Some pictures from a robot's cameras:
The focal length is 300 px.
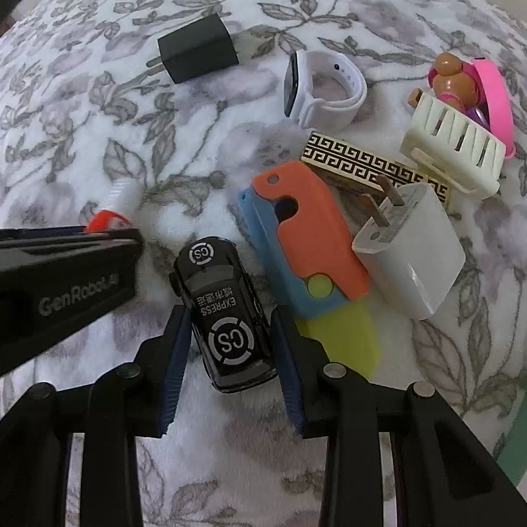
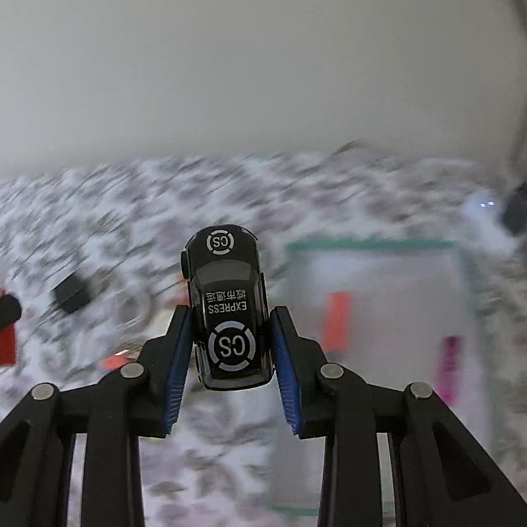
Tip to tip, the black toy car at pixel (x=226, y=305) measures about 0.068 meters.
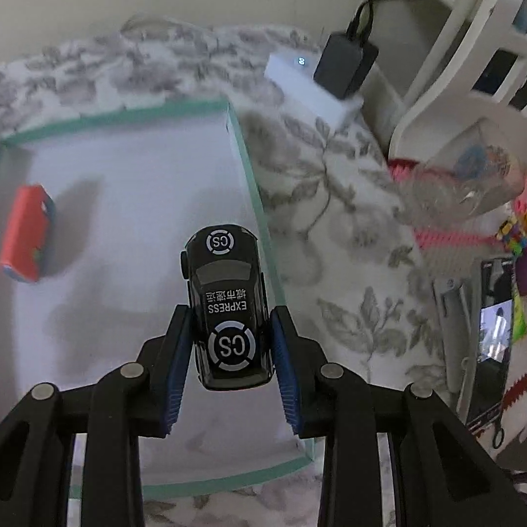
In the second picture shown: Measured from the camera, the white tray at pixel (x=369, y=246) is 0.344 meters away.
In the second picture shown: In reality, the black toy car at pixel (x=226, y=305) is 0.029 meters wide.
